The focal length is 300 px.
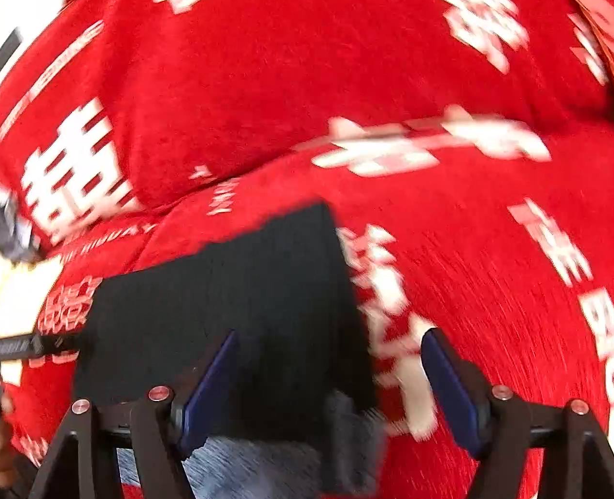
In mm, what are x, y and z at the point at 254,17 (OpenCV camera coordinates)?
(-87, -349, 343)

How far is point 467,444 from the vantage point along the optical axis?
60 mm

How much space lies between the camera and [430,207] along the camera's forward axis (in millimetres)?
295

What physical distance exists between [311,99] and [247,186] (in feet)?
0.563

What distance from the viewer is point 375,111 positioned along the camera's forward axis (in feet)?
1.399

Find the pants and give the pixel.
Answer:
(241, 303)

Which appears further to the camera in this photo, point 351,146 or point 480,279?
point 351,146

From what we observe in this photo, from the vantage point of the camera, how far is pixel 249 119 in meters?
0.433

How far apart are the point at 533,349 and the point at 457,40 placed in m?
0.448

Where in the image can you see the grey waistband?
(260, 472)

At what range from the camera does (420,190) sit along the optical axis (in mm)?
323

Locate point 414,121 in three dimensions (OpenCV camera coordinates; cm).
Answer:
(17.6, -21.4, 43.9)

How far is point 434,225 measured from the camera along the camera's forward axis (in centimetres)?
27.3

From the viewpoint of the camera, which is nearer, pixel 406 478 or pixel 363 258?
pixel 406 478

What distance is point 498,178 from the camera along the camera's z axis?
0.304 meters

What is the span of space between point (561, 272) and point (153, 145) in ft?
2.004

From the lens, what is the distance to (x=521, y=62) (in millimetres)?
338

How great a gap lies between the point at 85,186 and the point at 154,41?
0.339m

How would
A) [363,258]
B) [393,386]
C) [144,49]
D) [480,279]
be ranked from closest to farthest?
[393,386] < [480,279] < [363,258] < [144,49]
